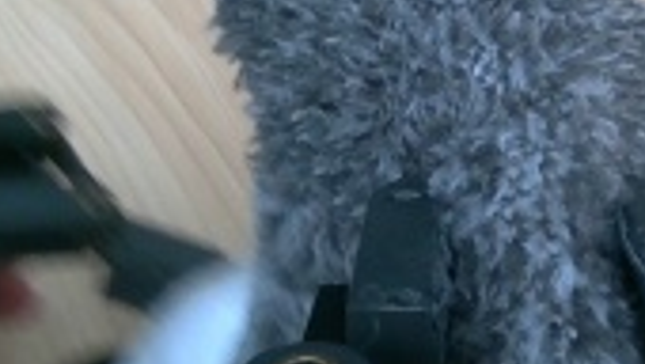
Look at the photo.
Prompt: From where this photo was taken, how far away is the spot at pixel (32,324)? Round it.
Response: 10 inches.

Prompt: By what amount is the spot at pixel (127,168) deeper than the spot at pixel (548,278)? Round it.
Response: 8 inches.

Prompt: Compared with the spot at pixel (305,210), is the spot at pixel (396,312) farther from the camera?
Response: No.

Prompt: Assess if the spot at pixel (9,157) is at a larger distance from the camera than the spot at pixel (631,248).
Response: Yes.

Prompt: How far do you reckon the spot at pixel (127,168) is from the spot at pixel (396,312)? Round it.
Response: 9 inches.

